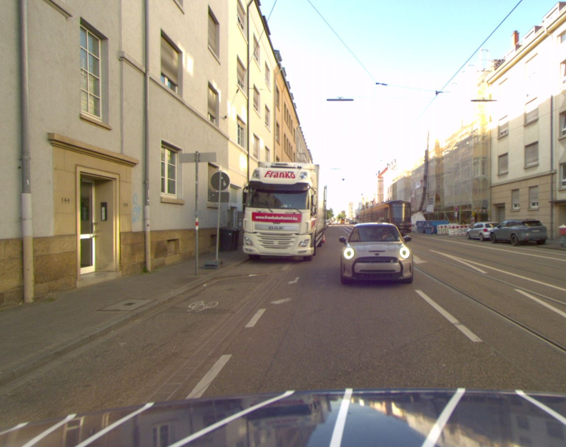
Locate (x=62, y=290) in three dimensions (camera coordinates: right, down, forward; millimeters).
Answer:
(-4054, 1272, 7375)

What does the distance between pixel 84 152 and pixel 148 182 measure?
263 centimetres

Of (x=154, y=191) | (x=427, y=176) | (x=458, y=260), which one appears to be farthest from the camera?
(x=427, y=176)

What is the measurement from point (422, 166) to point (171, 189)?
4181cm

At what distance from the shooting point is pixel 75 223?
25.1 feet

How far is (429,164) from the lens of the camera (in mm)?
41842

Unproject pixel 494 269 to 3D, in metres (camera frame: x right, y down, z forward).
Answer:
(6.96, 1.49, 9.69)

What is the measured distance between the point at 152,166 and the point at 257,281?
4520mm

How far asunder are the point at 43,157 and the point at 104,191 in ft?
6.01

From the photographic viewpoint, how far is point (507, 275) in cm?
837

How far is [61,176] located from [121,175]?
1.79m

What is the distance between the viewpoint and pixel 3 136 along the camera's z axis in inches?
248

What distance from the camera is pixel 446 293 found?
6.72 m

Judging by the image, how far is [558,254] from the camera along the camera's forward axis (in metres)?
13.5

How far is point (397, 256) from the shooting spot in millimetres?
7101

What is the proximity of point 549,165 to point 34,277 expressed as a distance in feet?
86.0

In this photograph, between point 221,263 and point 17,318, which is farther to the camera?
point 221,263

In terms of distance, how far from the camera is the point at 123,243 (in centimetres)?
918

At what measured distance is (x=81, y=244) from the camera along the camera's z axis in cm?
848

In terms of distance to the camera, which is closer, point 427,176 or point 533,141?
point 533,141

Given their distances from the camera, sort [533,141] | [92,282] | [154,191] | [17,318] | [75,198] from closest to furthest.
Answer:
[17,318] → [75,198] → [92,282] → [154,191] → [533,141]

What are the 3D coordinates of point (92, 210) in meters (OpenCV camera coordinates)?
(-4.26, -0.32, 8.87)
